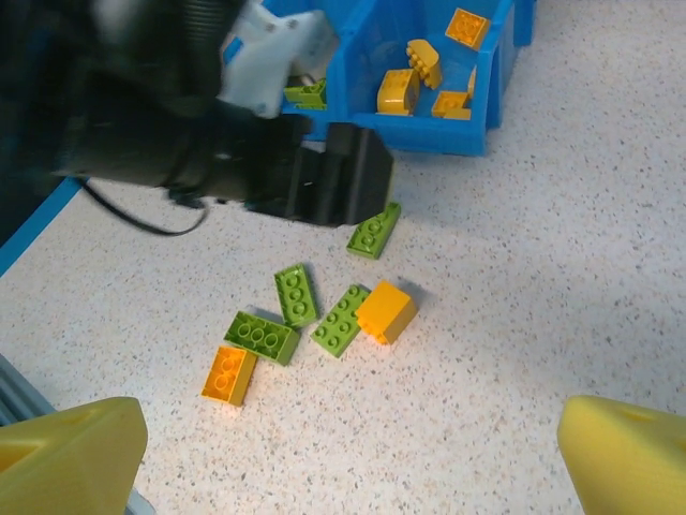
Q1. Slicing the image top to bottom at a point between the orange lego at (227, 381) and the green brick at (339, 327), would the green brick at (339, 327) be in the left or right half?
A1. Right.

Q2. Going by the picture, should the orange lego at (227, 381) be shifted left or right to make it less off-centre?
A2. Right.

